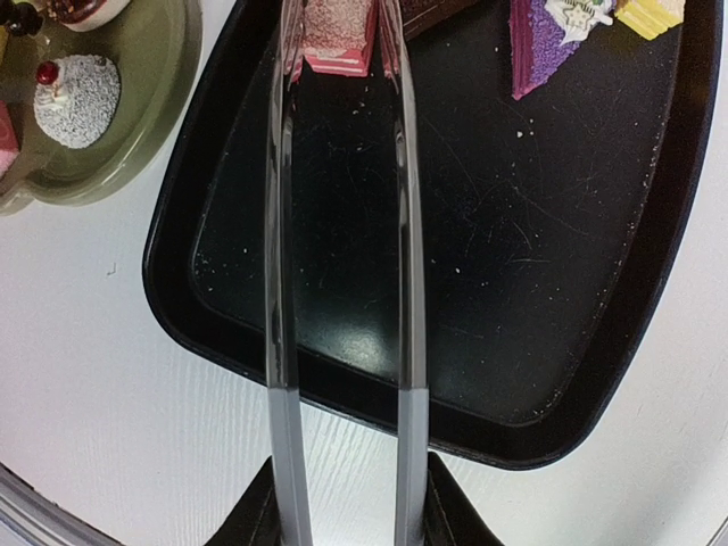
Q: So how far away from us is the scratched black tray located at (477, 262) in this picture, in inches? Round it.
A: ~7 in
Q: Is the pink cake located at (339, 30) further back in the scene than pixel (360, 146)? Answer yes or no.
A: no
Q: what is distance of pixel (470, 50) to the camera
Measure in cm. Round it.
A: ~16 cm
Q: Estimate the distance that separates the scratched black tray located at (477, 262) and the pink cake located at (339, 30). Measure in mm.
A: ~121 mm
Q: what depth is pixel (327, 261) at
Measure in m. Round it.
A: ~0.19 m
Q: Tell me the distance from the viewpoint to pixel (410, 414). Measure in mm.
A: ~76 mm
